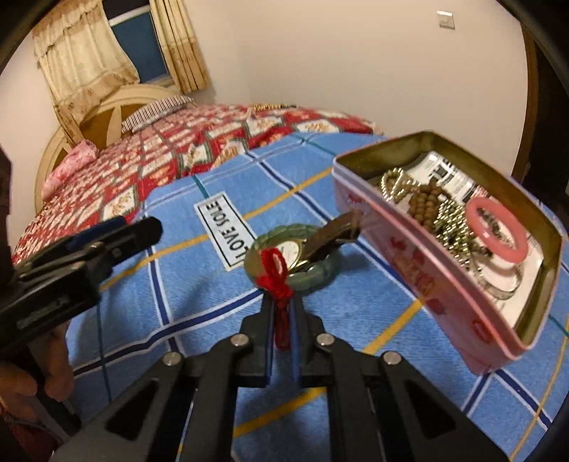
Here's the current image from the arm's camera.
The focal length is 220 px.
the open pink tin @ (445, 277) depth from viewpoint (cm) = 9.0
estimated depth of the watch @ (292, 249) (cm) = 15.1
distance between the watch @ (292, 249) and the open pink tin @ (445, 277) (cm) = 10.0
the blue checked cloth @ (199, 306) distance from the spot at pixel (256, 80) (cm) = 225.0
closer one (the spot at pixel (276, 266), the spot at pixel (256, 80)) = spot at pixel (276, 266)
measured depth of the blue checked cloth @ (199, 306) (cm) = 14.7
the spot at pixel (353, 295) depth estimate (cm) = 13.4
closer to viewer the spot at pixel (404, 131) vs the spot at pixel (253, 234) = spot at pixel (253, 234)
